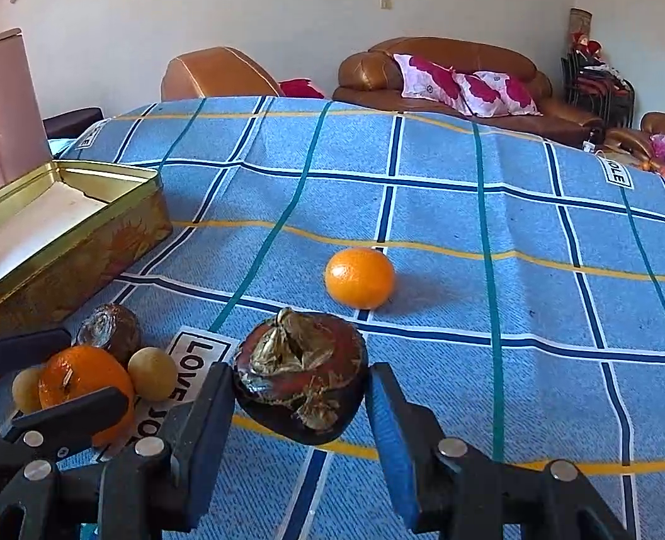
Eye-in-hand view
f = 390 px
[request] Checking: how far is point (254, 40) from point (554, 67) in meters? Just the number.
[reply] 3.1
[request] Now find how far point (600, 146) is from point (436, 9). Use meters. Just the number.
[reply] 1.7
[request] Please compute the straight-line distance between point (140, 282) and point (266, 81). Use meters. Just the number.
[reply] 1.2
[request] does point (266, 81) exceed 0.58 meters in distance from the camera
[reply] Yes
